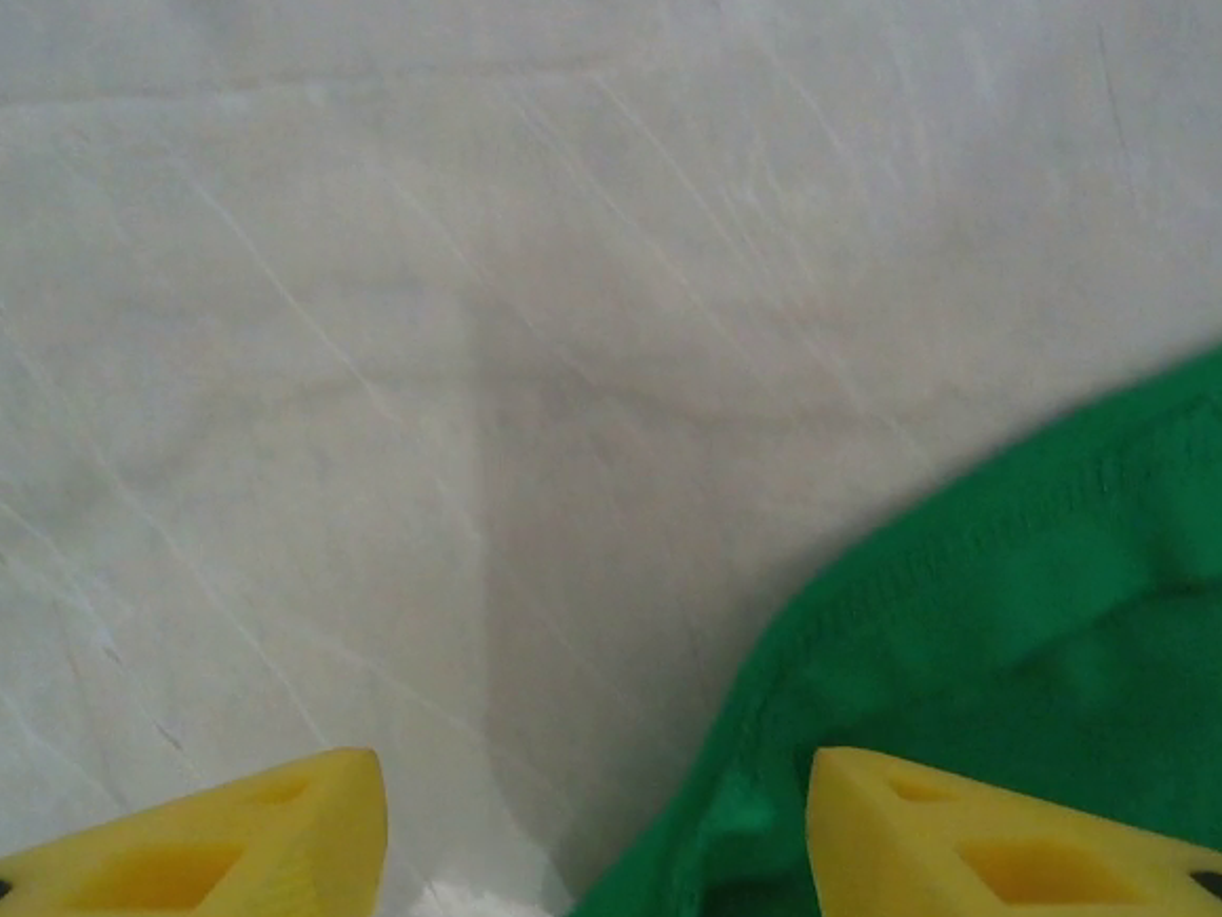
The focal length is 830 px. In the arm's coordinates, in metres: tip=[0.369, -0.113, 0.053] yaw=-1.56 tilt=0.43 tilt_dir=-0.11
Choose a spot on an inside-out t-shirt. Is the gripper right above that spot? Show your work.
Inside-out t-shirt: at (1025, 667)
Going straight down, the gripper lands at: (584, 704)
Gap right in the image ≈ 0.063 m
Gap up in the image ≈ 0.006 m
Image right, in the arm's axes = (cos(yaw), sin(yaw)) = (cos(-1.56), sin(-1.56)) = (0.011, -1.000)
Image up, in the arm's axes = (-sin(yaw), cos(yaw)) = (1.000, 0.011)
Move = gap right * image right + gap up * image up = 0.063 * (0.011, -1.000) + 0.006 * (1.000, 0.011) = (0.007, -0.063) m
Goal = tip + move = (0.369, -0.113) + (0.007, -0.063) = (0.376, -0.176) m
Distance to move = sqrt(0.007^2 + (-0.063)^2) = 0.063 m
Lined up (within 0.02 m)? 0.063 >= 0.02, so no
